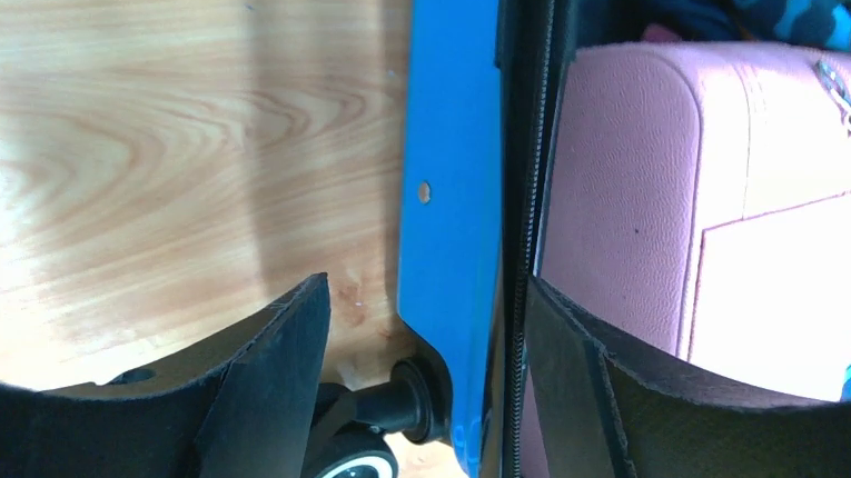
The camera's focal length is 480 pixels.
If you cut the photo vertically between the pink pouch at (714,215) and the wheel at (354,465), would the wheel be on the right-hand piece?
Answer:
no
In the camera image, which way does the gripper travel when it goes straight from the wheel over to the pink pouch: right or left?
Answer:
right
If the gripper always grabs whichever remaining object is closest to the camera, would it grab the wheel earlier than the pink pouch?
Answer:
no
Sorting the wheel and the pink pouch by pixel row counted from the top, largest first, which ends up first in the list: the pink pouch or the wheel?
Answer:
the wheel
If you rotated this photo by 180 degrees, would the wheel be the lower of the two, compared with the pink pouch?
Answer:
no
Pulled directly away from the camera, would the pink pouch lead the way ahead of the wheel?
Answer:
no
